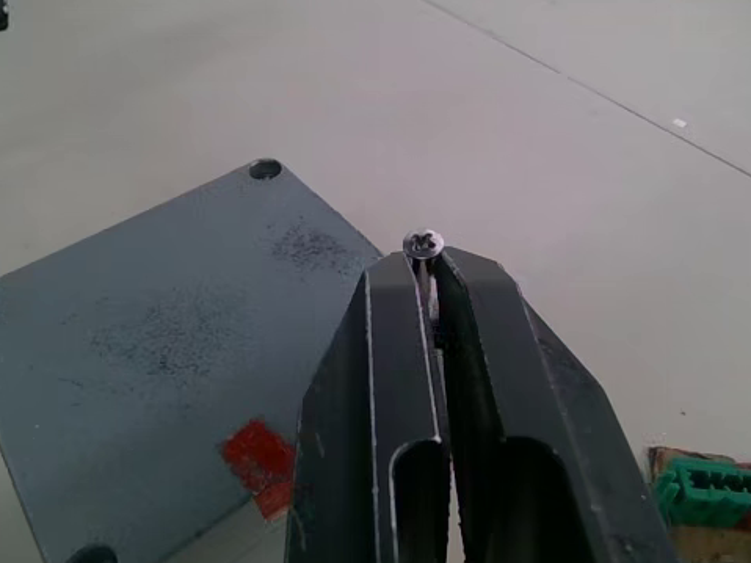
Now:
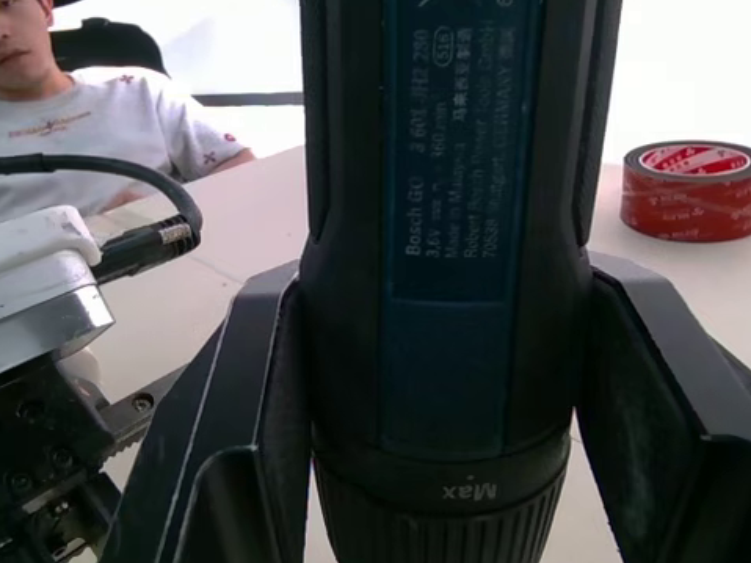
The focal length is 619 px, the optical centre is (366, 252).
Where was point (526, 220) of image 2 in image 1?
moved
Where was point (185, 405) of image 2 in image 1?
on the gripper
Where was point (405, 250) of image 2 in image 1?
out of view
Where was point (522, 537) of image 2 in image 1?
on the gripper
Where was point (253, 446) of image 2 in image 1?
on the gripper
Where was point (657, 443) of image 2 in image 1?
on the gripper
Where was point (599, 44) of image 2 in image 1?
out of view
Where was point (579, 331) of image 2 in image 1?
on the gripper
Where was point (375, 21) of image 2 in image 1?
out of view
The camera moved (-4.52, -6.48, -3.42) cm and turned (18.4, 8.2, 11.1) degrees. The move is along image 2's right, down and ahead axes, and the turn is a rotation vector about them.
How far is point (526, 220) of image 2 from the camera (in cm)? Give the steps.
Match in image 1: it moved, so can't triangulate
Depth ≈ 6.7 cm
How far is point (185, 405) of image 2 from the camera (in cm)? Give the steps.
Match in image 1: it moves with the camera, so can't triangulate
Depth ≈ 6.2 cm
